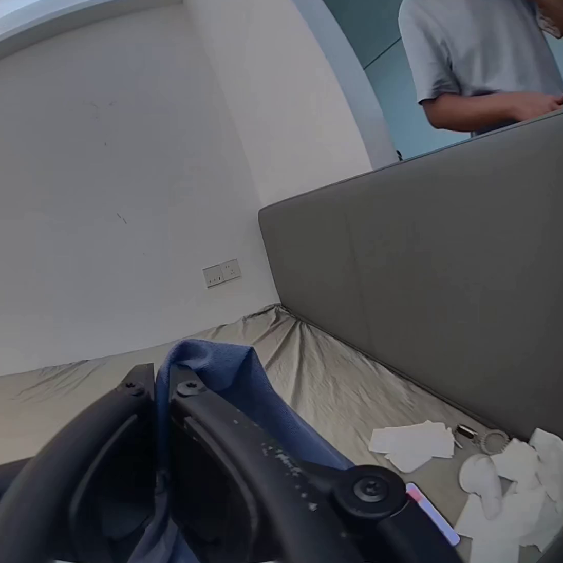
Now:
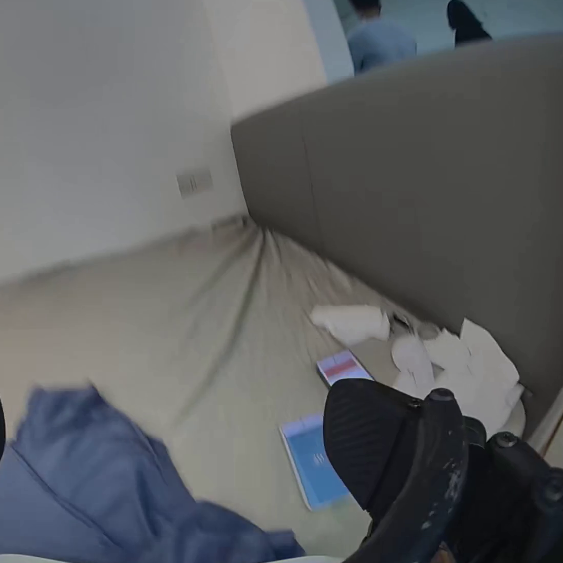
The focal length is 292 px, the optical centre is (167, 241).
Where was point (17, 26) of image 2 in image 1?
[34, 105]
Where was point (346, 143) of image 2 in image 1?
[403, 237]
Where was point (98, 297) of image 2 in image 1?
hidden
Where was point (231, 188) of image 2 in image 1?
[262, 279]
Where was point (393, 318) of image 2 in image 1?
[457, 430]
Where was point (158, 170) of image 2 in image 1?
[183, 262]
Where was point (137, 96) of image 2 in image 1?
[158, 183]
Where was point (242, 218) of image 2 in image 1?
[275, 310]
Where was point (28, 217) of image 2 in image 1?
[44, 309]
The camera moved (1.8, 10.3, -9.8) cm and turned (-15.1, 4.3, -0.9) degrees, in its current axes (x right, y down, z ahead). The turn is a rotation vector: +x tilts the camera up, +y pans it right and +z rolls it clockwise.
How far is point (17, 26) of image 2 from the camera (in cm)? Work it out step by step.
Match in image 1: (34, 105)
Lens distortion: too large to triangulate
Estimated depth ~ 119.7 cm
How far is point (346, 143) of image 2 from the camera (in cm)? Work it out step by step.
Match in image 1: (403, 237)
Lens distortion: too large to triangulate
Estimated depth ~ 56.1 cm
